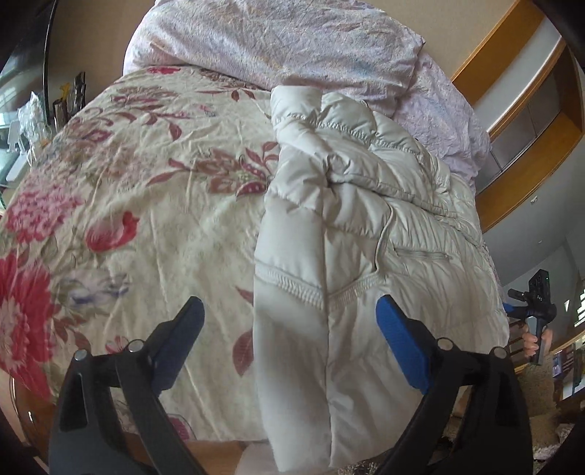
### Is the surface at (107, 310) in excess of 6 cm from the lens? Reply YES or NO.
YES

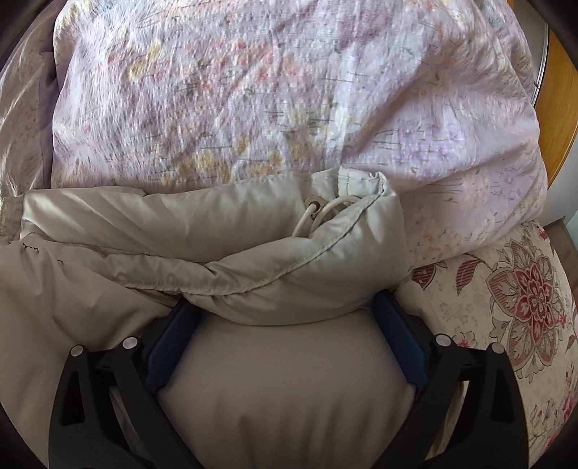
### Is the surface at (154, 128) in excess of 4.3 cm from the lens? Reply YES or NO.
YES

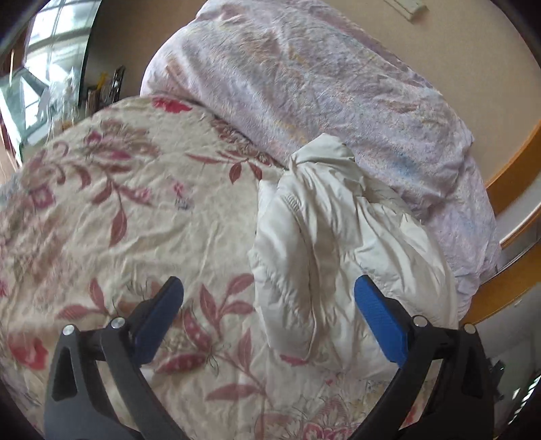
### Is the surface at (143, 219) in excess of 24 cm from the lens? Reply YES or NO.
NO

